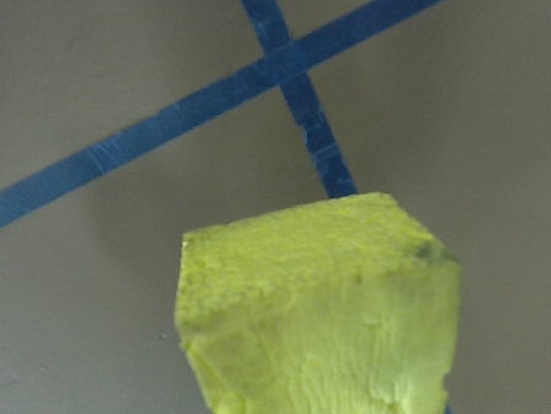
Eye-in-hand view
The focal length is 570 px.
If you stretched a string from the spot at pixel (475, 275) straight to the spot at pixel (378, 267), how long would it be? No need to be exact. Use a full sentence.
distance from the spot at pixel (475, 275) to the spot at pixel (378, 267) is roughly 12 centimeters
What's the range from the camera to the spot at pixel (530, 238)? No need to be exact. Use a full sentence.
Along the camera's viewing axis, the spot at pixel (530, 238) is 21 centimeters out.
Can you tell how far the spot at pixel (266, 136) is from the camera? No need to be exact. Use a full sentence.
Relative to the camera, the spot at pixel (266, 136) sits at a depth of 18 centimeters.
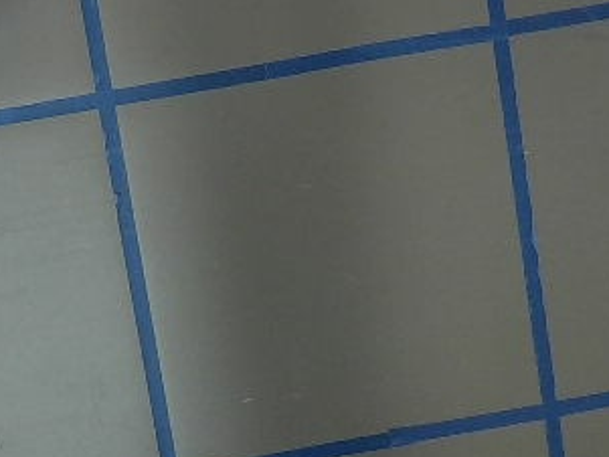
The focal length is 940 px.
If you stretched a string from the spot at pixel (525, 47) straight to the spot at pixel (373, 253), how long would it be? No need to be exact. Use a full sentence.
distance from the spot at pixel (525, 47) to the spot at pixel (373, 253) is roughly 15 centimeters
What's the range from the camera to the spot at pixel (525, 47)? No need to be exact. Use a full sentence.
Along the camera's viewing axis, the spot at pixel (525, 47) is 58 centimeters out.
Can you tell how far the spot at pixel (61, 411) is from the camera? No need to be exact. Use a full sentence.
Relative to the camera, the spot at pixel (61, 411) sits at a depth of 57 centimeters.
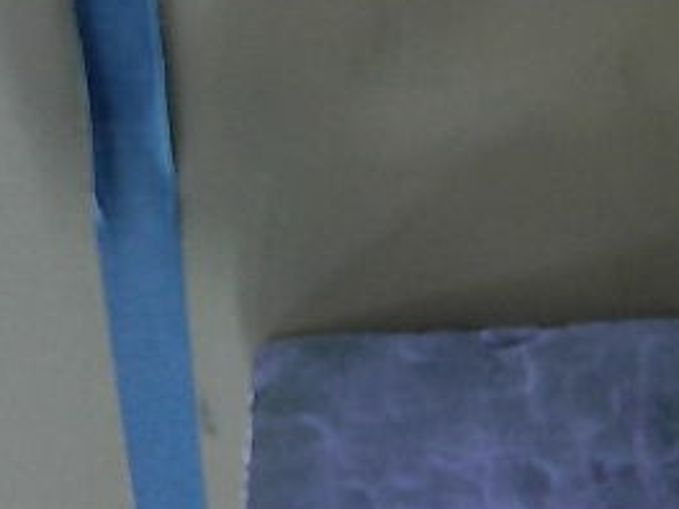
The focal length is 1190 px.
If you stretched a string from the spot at pixel (176, 487) straight to the spot at pixel (618, 386), how long would it be? No need to be exact. Use a full sentence.
distance from the spot at pixel (176, 487) to the spot at pixel (618, 386) is roughly 7 centimeters
What's the range from the camera to the spot at pixel (363, 176)? No need to be exact. Use a full sentence.
Along the camera's viewing axis, the spot at pixel (363, 176) is 15 centimeters out.
Can you tell how far the spot at pixel (515, 91) is from the camera? No need to be exact. Use a full sentence.
Relative to the camera, the spot at pixel (515, 91) sits at a depth of 14 centimeters.
